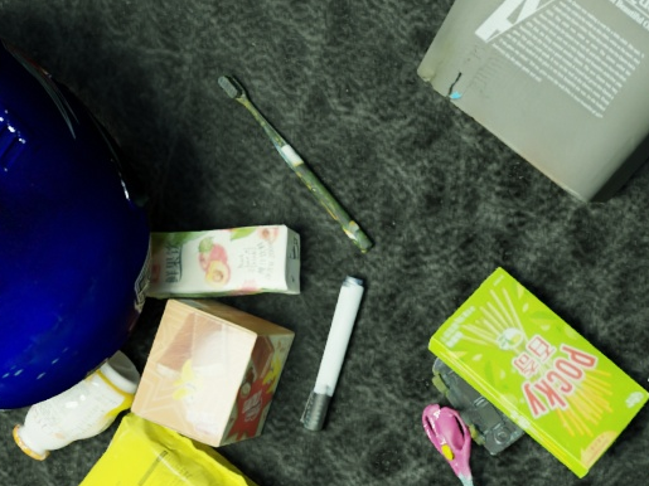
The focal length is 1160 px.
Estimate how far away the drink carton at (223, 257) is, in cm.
93.5
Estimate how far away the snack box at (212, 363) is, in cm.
91.7
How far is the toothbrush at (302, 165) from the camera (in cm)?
93.4
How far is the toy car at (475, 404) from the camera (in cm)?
91.3
